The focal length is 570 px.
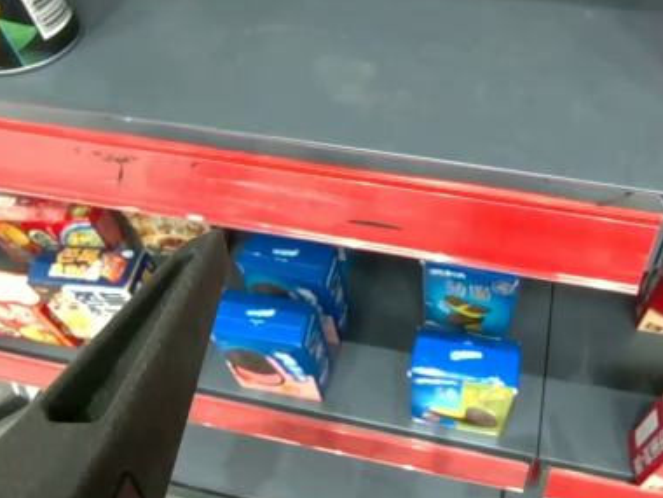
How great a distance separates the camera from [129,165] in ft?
1.032

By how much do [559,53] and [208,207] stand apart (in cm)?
20.8

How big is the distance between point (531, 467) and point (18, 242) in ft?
2.261

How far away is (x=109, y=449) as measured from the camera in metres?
0.077

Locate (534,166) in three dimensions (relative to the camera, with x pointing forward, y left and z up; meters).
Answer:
(0.256, -0.094, 0.038)

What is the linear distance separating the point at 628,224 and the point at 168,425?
220 millimetres

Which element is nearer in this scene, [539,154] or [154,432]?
[154,432]

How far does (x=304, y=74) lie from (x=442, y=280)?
32.9cm

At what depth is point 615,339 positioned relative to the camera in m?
0.639

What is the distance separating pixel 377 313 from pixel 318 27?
1.412 ft

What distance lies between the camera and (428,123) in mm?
284

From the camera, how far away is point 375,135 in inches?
11.18

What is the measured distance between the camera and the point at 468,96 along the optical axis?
0.291 m

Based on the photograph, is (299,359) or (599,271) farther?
(299,359)

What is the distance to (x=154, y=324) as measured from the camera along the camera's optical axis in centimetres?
9.9

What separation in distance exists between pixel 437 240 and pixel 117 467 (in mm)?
218

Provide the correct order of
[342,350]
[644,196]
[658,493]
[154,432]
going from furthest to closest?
[342,350]
[658,493]
[644,196]
[154,432]

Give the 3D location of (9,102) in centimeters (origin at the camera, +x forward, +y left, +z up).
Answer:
(33.3, 17.1, 7.8)

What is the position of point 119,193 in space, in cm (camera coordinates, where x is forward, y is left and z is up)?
(32.6, 11.3, 3.0)

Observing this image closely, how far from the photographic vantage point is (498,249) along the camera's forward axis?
0.270 metres

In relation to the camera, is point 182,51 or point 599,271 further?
point 182,51

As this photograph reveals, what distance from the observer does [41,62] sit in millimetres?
347

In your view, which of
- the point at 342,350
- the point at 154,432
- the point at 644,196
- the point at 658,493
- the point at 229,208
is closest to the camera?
the point at 154,432
